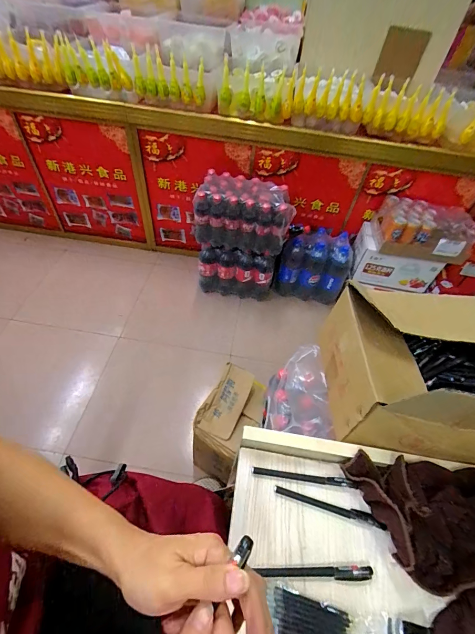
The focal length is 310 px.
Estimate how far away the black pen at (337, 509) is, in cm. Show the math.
Opposite edges: (275, 489), (385, 524)
Real size across the view ~ 14.9 cm
Size in pixels = sqrt((385 - 275)**2 + (524 - 489)**2) = 115 px
Depth = focal length * real size / size in pixels = 310 * 14.9 / 115 = 40.2 cm
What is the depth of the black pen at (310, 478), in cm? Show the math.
Opposite edges: (251, 471), (355, 484)
Real size across the view ~ 14.1 cm
Size in pixels = sqrt((355 - 251)**2 + (484 - 471)**2) = 105 px
Depth = focal length * real size / size in pixels = 310 * 14.1 / 105 = 41.6 cm
